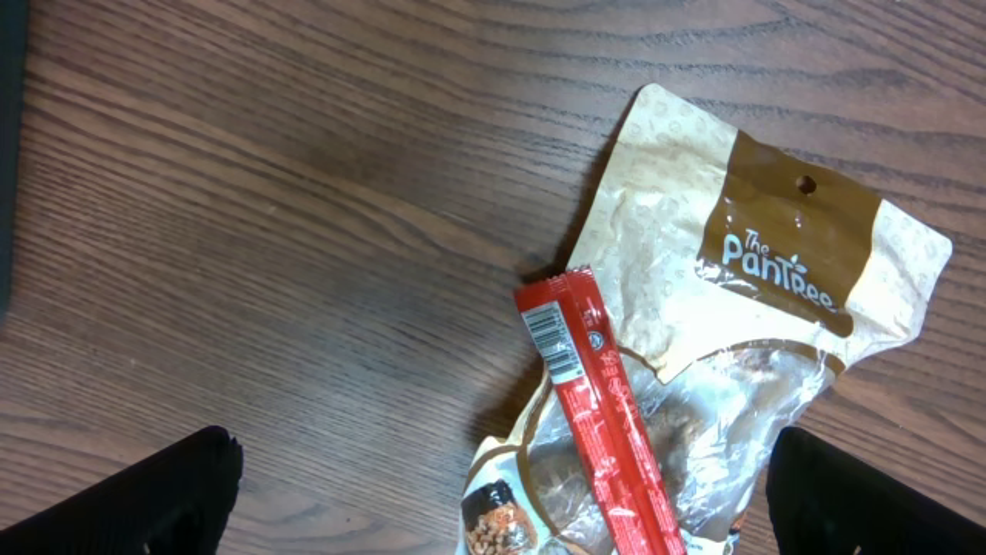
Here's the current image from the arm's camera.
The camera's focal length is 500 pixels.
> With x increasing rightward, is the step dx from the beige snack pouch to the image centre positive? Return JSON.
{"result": "no"}
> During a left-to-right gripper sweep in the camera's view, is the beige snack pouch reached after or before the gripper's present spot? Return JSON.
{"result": "after"}
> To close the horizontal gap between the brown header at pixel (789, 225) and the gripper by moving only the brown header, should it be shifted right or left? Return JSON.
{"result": "left"}
